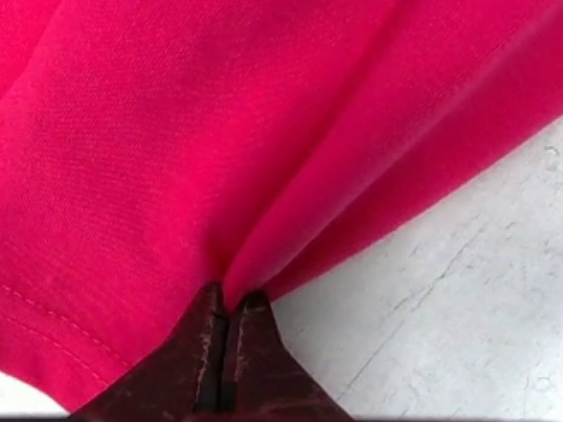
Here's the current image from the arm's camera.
- the t-shirt at (240, 37) distance from lens: 5 inches.
- the point at (88, 64) distance to camera: 5 inches.
- distance from the t-shirt at (240, 37) to the point at (455, 231): 2 inches.
- shallower of the point at (556, 14) and the point at (455, 231): The point at (556, 14).
- spatial distance the point at (284, 255) to the point at (398, 200): 1 inch.
- the point at (284, 255) camera distance: 5 inches.
